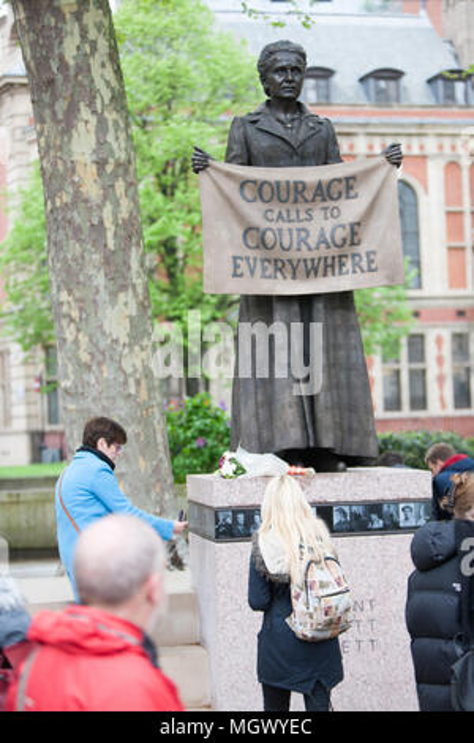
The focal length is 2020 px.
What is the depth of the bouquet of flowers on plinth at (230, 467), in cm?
1142.8
